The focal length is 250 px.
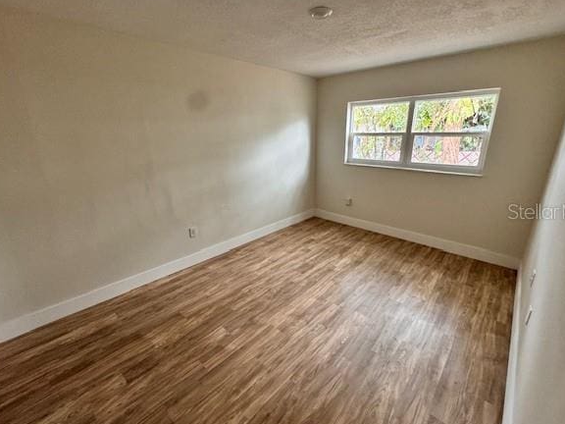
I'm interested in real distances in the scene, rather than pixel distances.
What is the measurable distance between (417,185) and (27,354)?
412 cm

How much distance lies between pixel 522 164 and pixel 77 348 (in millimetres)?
4268

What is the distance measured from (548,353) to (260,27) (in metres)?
2.56

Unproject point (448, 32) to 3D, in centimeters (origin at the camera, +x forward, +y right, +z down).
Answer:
(214, 143, -154)

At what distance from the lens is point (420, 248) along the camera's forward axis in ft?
10.8

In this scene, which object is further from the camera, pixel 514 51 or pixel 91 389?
pixel 514 51

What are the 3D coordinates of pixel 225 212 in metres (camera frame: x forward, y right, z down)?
(3.24, -0.73, 0.01)

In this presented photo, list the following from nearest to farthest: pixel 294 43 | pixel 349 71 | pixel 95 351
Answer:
pixel 95 351
pixel 294 43
pixel 349 71

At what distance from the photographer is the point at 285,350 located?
180 cm

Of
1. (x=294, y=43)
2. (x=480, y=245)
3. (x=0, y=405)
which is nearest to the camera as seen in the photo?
(x=0, y=405)

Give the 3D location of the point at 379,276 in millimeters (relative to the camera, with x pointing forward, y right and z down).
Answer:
(2685, 1034, 686)

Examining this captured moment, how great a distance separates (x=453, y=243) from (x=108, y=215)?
3831 mm

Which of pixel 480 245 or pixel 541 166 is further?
pixel 480 245

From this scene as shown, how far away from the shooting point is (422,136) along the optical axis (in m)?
3.23

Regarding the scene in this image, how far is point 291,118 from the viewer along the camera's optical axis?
12.5 feet

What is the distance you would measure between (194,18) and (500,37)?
2.65m

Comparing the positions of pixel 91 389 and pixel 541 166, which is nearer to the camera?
pixel 91 389

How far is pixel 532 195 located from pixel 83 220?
428 centimetres

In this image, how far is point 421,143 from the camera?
3250 millimetres

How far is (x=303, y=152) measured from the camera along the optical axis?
13.6 feet

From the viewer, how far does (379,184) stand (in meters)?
3.70

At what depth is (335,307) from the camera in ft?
7.31

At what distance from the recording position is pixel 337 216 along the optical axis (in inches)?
170
